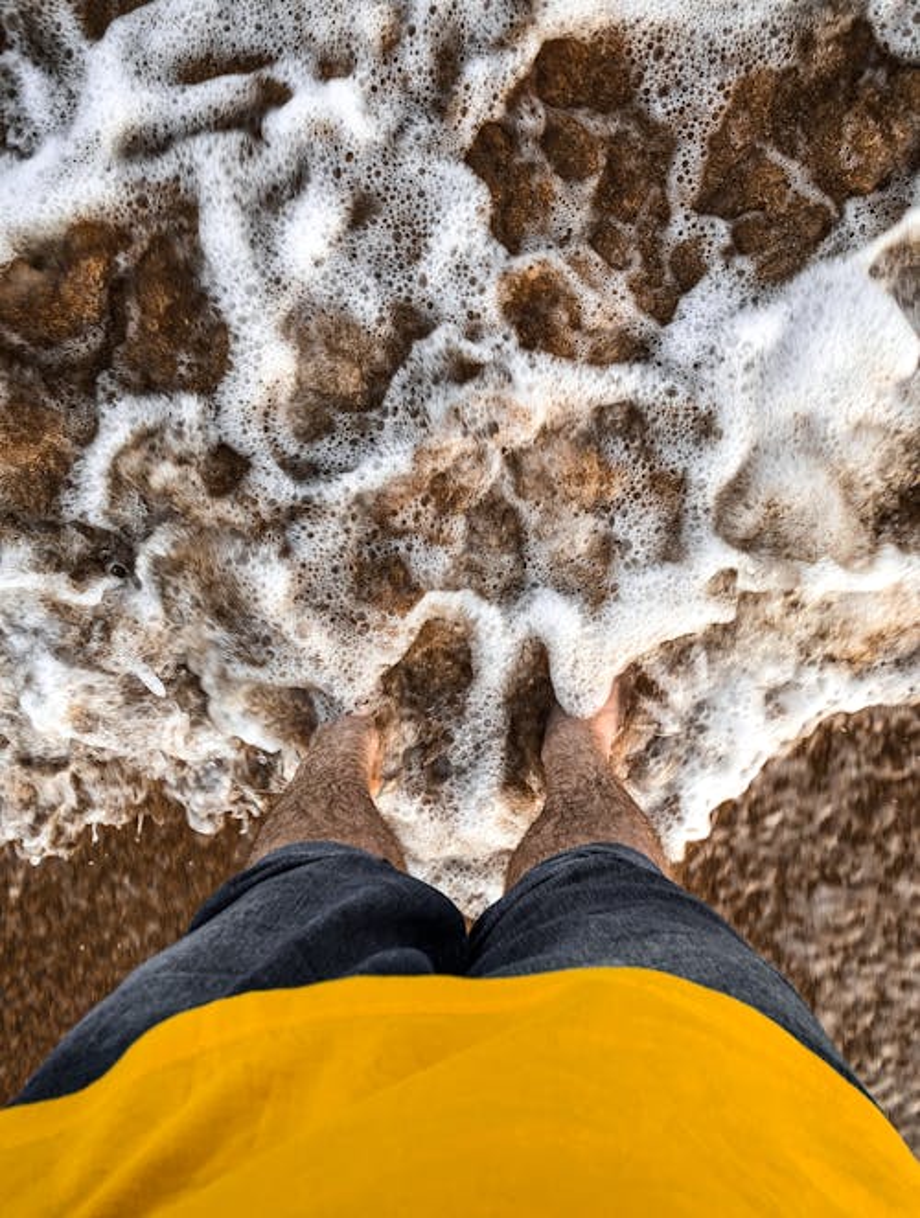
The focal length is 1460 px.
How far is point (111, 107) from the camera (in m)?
1.16
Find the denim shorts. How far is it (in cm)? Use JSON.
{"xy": [425, 937], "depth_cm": 96.7}
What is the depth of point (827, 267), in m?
1.16
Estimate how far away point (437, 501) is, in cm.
123.3
